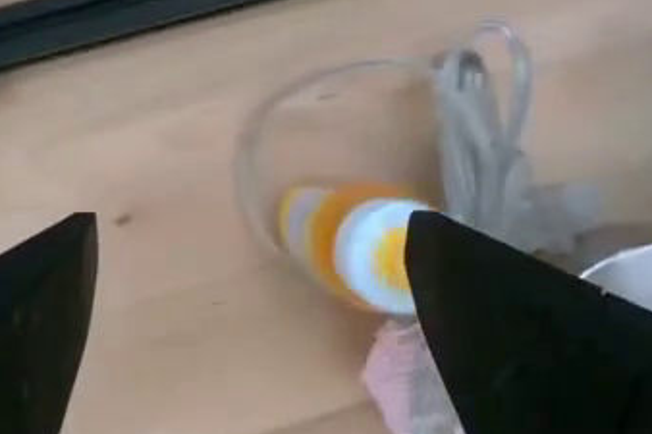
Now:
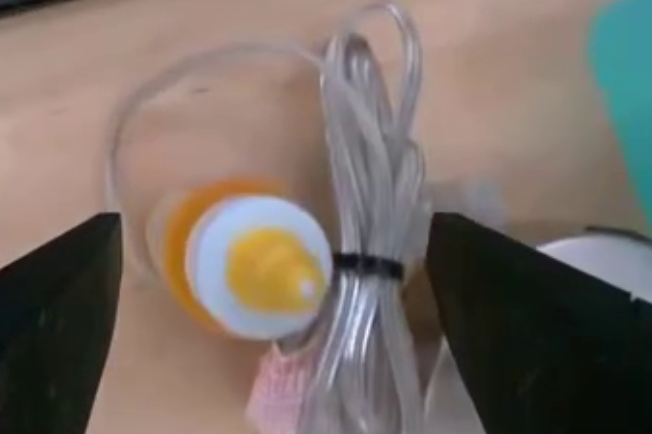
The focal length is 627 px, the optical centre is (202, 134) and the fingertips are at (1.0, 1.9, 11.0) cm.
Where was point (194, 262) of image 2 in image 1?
[333, 244]
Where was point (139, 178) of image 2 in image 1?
[273, 171]
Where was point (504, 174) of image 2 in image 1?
[612, 179]
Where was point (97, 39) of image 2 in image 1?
[238, 51]
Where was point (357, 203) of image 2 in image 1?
[466, 200]
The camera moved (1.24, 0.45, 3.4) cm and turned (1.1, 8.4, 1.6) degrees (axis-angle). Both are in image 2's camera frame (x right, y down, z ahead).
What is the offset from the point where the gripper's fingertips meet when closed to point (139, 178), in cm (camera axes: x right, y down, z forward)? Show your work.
Match in image 1: (273, 171)
Lens distortion: small
Corrected for the turn = (273, 171) rotated by (-1.1, -8.4, -1.6) degrees = (182, 182)
Disparity in x = 182 - 139 = 43 px
Pixels from centre = 182 - 202 = -20 px
Depth = (focal length * move right - pixels from centre * move ahead) / disparity = (627 * 1.24 - (-20) * 3.4) / 43 = (777.48 - (-68)) / 43 = 845.48 / 43 = 19.7 cm
Right of the camera = (x - centre x) * depth / focal length = (139 - 202) * 19.7 / 627 = -2.0 cm
Down from the camera = (y - centre y) * depth / focal length = (178 - 134) * 19.7 / 627 = 1.4 cm
Offset = (right, down, depth) - fingertips = (-2.0, 1.4, 19.7) - (1.0, 1.9, 11.0) = (-3.0, -0.5, 8.7) cm
Between the fingers? no
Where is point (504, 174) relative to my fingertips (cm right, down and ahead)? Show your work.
Match in image 1: (612, 179)
Lens distortion: small, but the parallax is too slight for a reliable depth
Estimated depth: about 22.6 cm
Right of the camera = (x - centre x) * depth / focal length = (504 - 202) * 22.6 / 627 = 10.9 cm
Down from the camera = (y - centre y) * depth / focal length = (174 - 134) * 22.6 / 627 = 1.4 cm
Offset = (right, down, depth) - fingertips = (10.9, 1.4, 22.6) - (1.0, 1.9, 11.0) = (9.9, -0.5, 11.6) cm
Between the fingers? no
